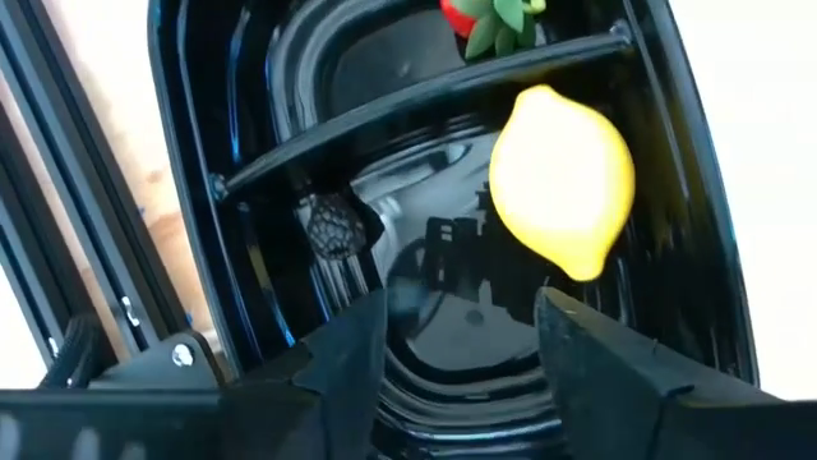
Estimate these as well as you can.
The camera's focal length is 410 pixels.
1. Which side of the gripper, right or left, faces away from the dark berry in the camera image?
right
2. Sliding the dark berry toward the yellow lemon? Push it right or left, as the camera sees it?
right
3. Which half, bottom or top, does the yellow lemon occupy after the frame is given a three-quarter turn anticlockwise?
bottom
